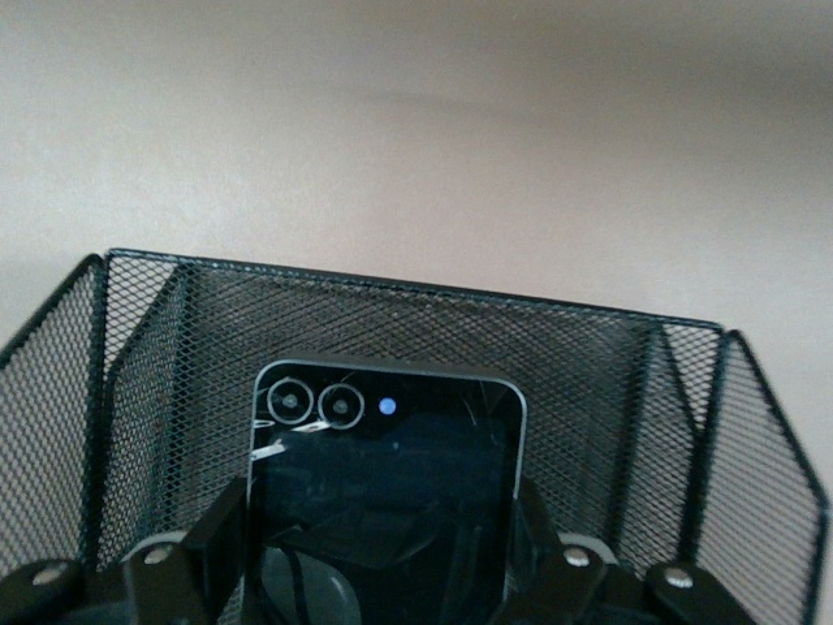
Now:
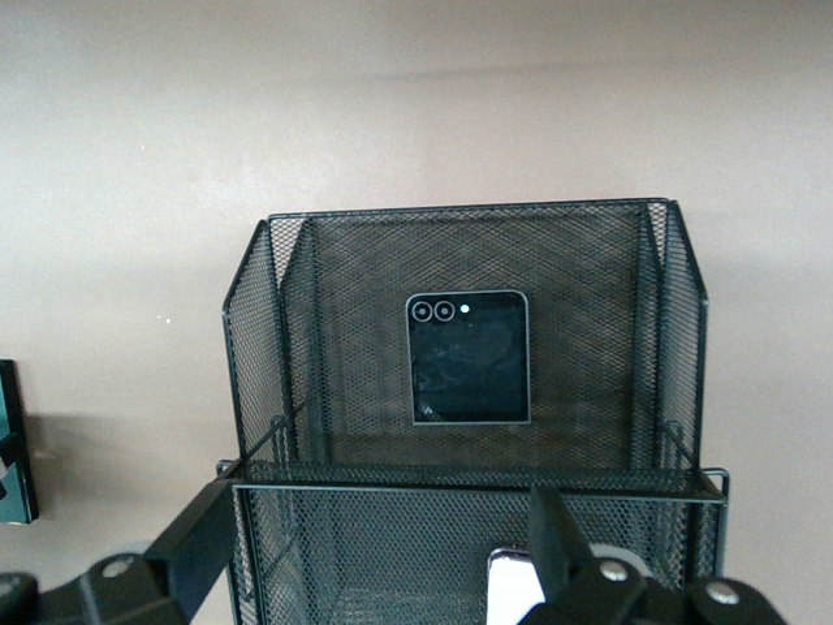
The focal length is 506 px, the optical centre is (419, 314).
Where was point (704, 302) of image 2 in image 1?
[826, 513]
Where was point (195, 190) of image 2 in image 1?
[10, 188]
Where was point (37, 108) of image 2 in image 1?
out of view
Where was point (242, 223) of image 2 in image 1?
[80, 251]
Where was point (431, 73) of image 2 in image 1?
[402, 95]
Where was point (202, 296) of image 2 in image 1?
out of view
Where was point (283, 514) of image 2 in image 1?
out of view
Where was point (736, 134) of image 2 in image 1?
[768, 251]
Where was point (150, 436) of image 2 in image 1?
out of view
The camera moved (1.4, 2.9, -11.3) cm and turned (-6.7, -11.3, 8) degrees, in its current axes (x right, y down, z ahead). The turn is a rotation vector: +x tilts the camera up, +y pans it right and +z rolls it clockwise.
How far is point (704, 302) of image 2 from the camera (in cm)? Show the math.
Same point in image 1: (826, 513)
Lens distortion: small
With the camera's turn undone = (826, 513) rotated by (6.7, 11.3, -8) degrees = (1030, 407)
Shift in x = 1030 - 704 = 326 px
Pixels from centre = 1030 - 419 = 611 px
Depth = (focal length · move right - pixels from centre · move ahead) / shift = (506 · 1.4 - 611 · (-11.3)) / 326 = (708.4 - (-6904.3)) / 326 = 7612.7 / 326 = 23.4 cm
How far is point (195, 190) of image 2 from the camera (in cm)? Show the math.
Same point in image 1: (10, 188)
Lens distortion: small
With the camera's turn undone = (10, 188) rotated by (6.7, 11.3, -8) degrees = (130, 190)
Shift in x = 130 - 195 = -65 px
Pixels from centre = 130 - 419 = -289 px
Depth = (focal length · move right - pixels from centre · move ahead) / shift = (506 · 1.4 - (-289) · (-11.3)) / (-65) = (708.4 - 3265.7) / (-65) = -2557.3 / (-65) = 39.3 cm
